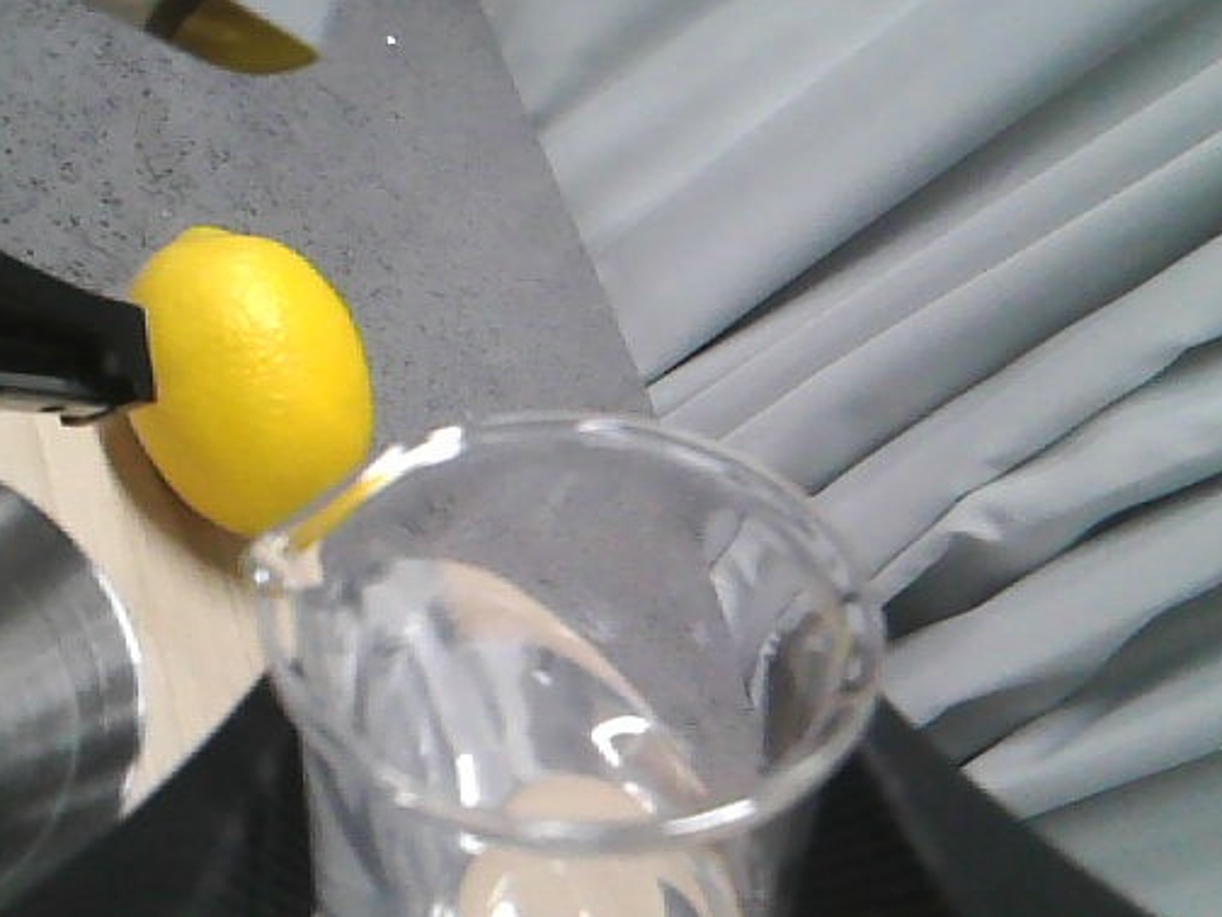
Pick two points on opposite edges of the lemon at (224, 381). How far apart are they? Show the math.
Real size: about 6.4 cm
Endpoints: (140, 438), (344, 302)
Size in the image = sqrt((344 - 140)^2 + (438 - 302)^2) = 245 px
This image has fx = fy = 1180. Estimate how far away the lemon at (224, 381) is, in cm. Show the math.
Distance from the camera = focal length * real size / size in the image = 1180 * 6.4 / 245 = 30.8 cm
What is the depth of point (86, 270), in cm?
37.7
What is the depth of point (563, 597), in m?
0.117
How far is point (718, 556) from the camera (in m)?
0.110
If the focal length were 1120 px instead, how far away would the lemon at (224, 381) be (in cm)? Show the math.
Distance from the camera = focal length * real size / size in the image = 1120 * 6.4 / 245 = 29.3 cm
